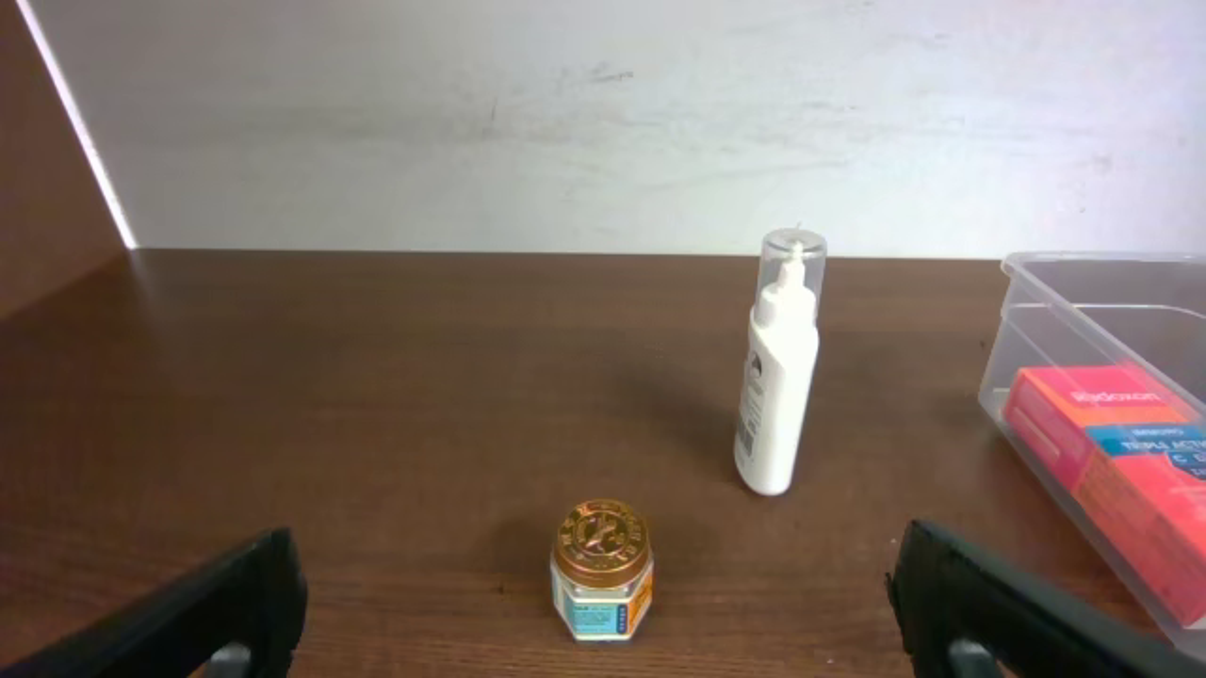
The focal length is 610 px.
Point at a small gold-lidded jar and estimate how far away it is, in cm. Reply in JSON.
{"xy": [600, 564], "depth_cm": 24.8}
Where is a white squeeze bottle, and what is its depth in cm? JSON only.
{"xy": [784, 341], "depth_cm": 29.6}
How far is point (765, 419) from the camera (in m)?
0.314
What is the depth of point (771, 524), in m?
0.324
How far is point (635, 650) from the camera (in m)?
0.264
